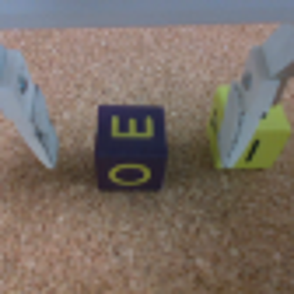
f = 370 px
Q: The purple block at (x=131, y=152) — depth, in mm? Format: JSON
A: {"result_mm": 177}
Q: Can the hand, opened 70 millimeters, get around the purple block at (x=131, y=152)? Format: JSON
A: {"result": true}
